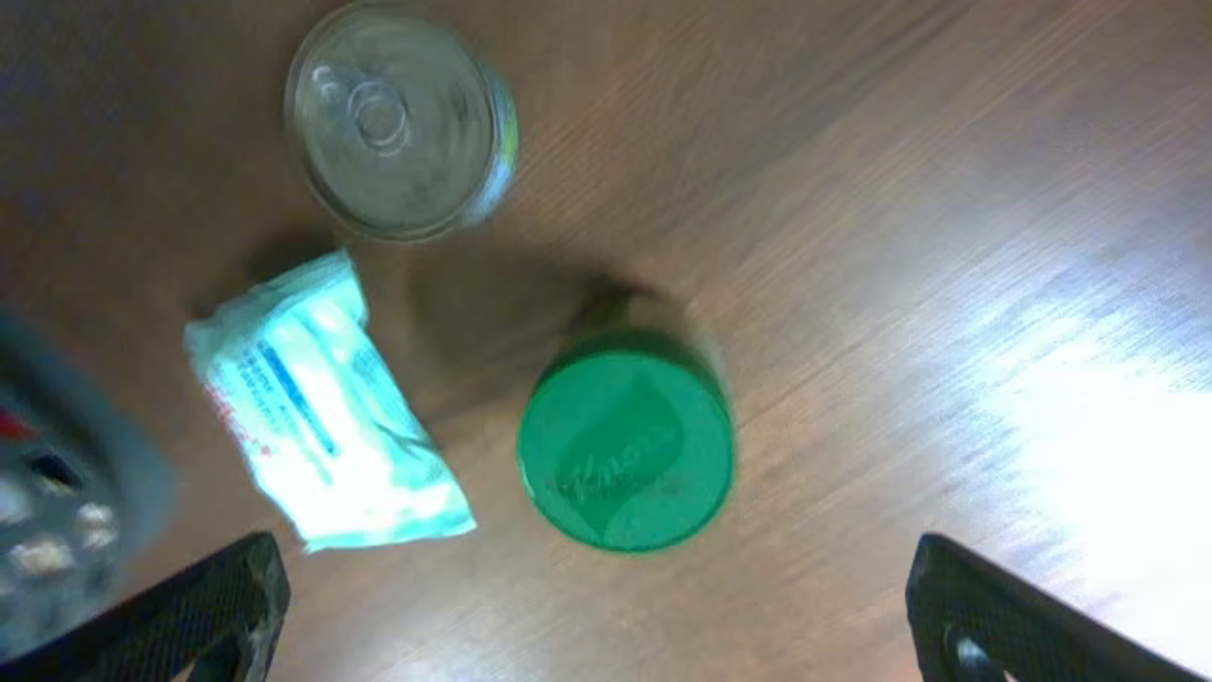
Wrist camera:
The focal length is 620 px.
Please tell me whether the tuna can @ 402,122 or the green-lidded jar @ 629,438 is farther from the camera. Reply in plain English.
The tuna can is the more distant one.
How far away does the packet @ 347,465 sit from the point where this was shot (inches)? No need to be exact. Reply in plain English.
Roughly 10 inches from the viewpoint.
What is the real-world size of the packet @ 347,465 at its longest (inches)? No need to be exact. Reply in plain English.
I'd put the packet @ 347,465 at 5 inches.
